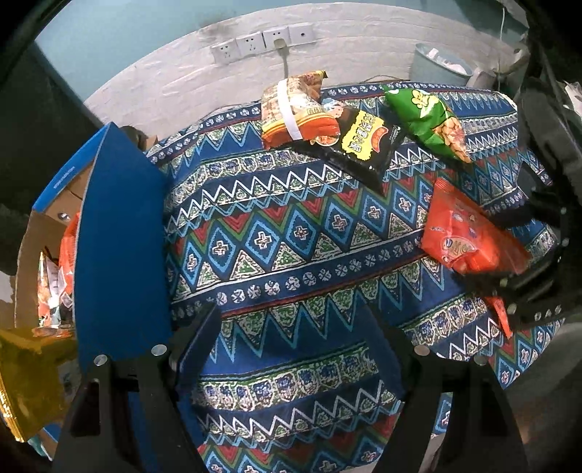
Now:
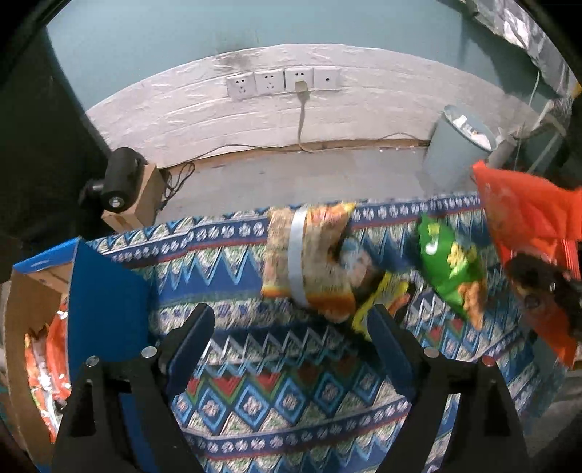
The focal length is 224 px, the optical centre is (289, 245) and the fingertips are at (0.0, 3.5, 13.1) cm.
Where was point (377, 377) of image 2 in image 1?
[383, 210]
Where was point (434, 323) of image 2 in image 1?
[426, 168]
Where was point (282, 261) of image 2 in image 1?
[273, 103]
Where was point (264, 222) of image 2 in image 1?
[259, 106]
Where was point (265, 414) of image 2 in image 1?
[276, 249]
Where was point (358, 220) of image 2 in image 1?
[334, 94]
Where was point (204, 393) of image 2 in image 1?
[213, 234]
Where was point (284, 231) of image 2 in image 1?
[273, 89]
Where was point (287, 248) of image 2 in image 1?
[276, 94]
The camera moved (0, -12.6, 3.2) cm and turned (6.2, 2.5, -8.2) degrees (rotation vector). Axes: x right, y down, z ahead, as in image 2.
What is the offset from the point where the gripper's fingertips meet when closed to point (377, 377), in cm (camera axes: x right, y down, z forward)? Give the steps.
Match in image 1: (383, 210)
Lens distortion: too large to triangulate
Estimated depth ≈ 17.5 cm
Right of the camera ≈ 8.4 cm
Down from the camera ≈ 12.7 cm
Offset = (right, down, depth) − fingertips = (8.4, 12.7, 17.5) − (0.0, 3.5, 13.1) = (8.4, 9.2, 4.4) cm
Is that point where the fingertips would close? no
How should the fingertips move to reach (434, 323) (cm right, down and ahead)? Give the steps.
Match in image 1: (426, 168)
Lens distortion: too large to triangulate
Estimated depth ≈ 19.4 cm
Right of the camera ≈ 15.6 cm
Down from the camera ≈ 8.4 cm
Offset = (right, down, depth) − fingertips = (15.6, 8.4, 19.4) − (0.0, 3.5, 13.1) = (15.6, 4.9, 6.3) cm
Is that point where the fingertips would close? no
